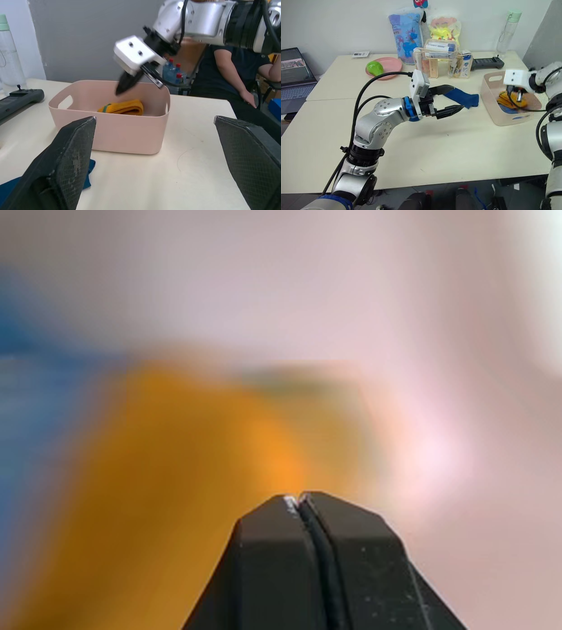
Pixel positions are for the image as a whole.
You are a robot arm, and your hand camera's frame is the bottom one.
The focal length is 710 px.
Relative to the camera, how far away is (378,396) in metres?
0.227

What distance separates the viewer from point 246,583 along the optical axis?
0.228ft

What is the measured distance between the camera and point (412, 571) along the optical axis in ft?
0.239

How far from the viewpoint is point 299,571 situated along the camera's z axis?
7.2 centimetres

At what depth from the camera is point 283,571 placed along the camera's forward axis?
7.2 centimetres

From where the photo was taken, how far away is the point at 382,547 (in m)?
0.075

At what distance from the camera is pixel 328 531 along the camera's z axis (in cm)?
7.9

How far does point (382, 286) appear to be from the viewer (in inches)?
8.71
